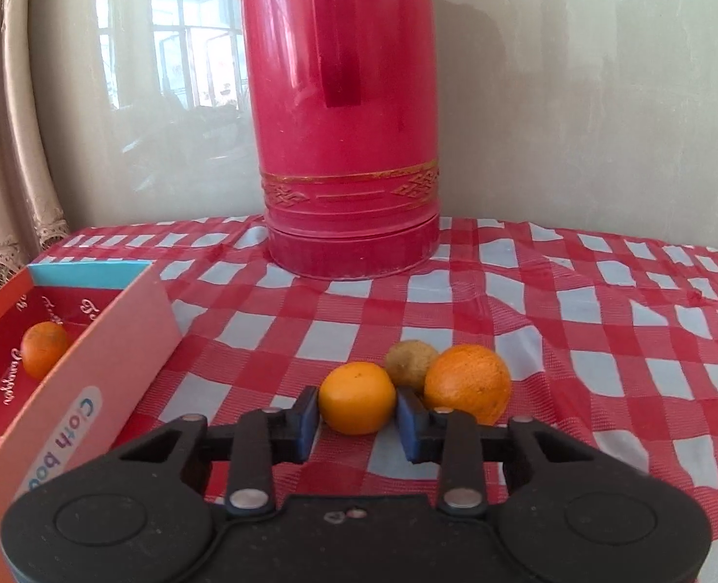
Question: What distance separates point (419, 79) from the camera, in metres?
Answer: About 0.217 m.

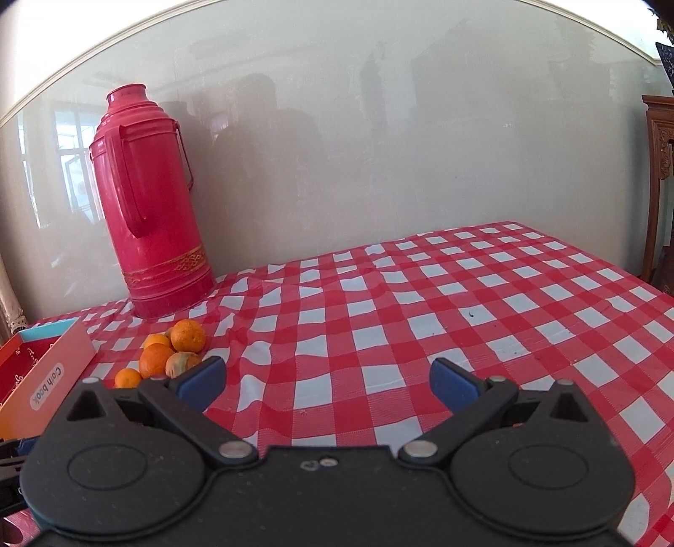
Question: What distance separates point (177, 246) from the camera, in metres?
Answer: About 0.421 m.

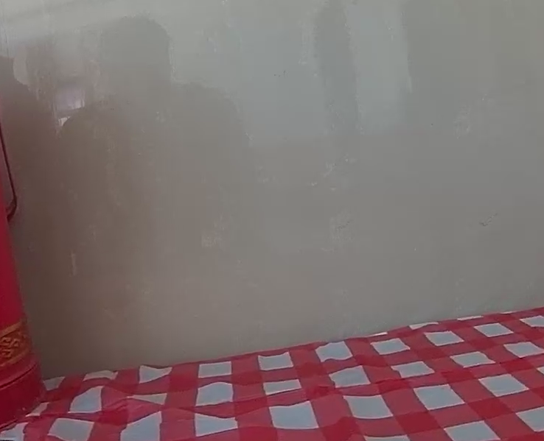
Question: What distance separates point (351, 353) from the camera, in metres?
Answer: About 0.491 m.

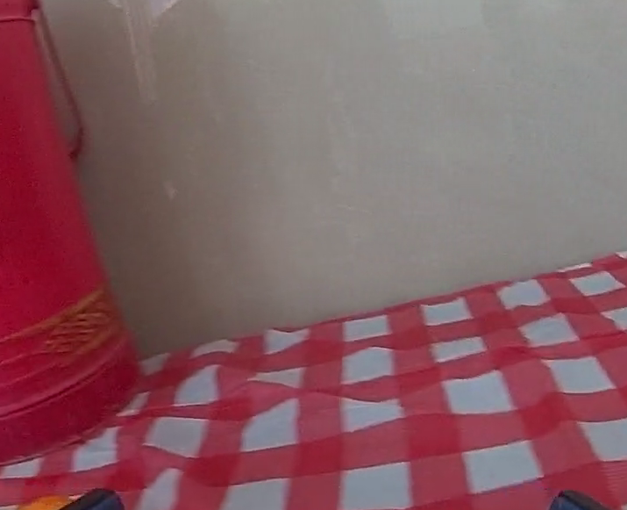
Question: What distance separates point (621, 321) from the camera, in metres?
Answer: About 0.366 m.

